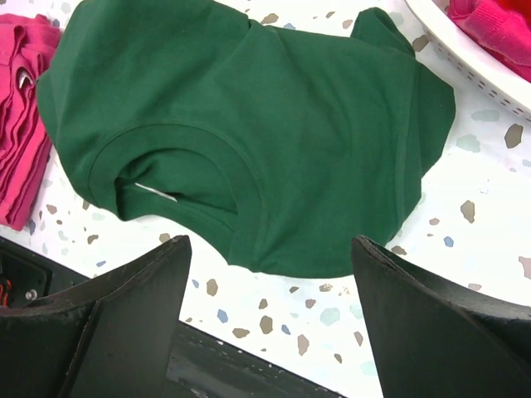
<question>What's the approach distance from the fingertips to the t-shirt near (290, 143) (m)? Round it.</question>
<answer>Around 0.14 m</answer>
<question>What's the approach distance from the fingertips to the white basket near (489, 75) (m)? Round it.</question>
<answer>Around 0.11 m</answer>
<question>If I wanted my jaws lined up with the white basket, how far would I slide sideways (m)? Round it.</question>
<answer>0.14 m to the right</answer>
<question>Tell me whether the t-shirt is left or right of the end effector.</question>
<answer>Right</answer>
